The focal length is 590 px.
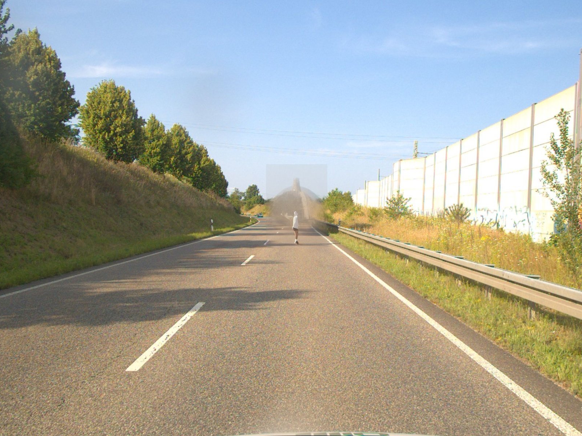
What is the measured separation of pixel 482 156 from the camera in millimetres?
37717

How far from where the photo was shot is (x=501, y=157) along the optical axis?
33.5 metres

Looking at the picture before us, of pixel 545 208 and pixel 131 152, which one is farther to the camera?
pixel 131 152

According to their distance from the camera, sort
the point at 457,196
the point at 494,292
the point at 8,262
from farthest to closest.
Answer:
the point at 457,196
the point at 8,262
the point at 494,292

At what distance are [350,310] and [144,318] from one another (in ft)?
10.3

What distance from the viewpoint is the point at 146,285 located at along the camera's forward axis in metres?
12.1

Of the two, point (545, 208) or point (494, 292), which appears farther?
point (545, 208)

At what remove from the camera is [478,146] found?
38509mm

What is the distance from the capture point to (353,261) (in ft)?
61.9

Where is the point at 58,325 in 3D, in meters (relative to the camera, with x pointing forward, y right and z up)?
(7.91, -3.09, -1.36)

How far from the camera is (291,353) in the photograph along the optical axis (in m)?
6.48

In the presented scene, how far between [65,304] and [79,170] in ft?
94.1

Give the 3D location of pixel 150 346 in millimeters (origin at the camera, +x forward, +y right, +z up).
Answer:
(6761, -1600, -1396)

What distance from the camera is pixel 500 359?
6199 millimetres

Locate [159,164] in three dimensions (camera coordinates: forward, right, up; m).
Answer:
(66.58, -14.77, 5.77)

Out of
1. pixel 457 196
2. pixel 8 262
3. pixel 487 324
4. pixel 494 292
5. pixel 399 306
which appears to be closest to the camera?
pixel 487 324

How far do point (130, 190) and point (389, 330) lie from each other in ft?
128

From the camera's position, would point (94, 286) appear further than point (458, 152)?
No

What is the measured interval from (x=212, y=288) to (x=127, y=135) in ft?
133

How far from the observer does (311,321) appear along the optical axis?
8360mm

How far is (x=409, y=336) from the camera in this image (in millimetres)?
7445

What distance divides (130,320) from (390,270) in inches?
357

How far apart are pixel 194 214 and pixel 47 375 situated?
55.2m
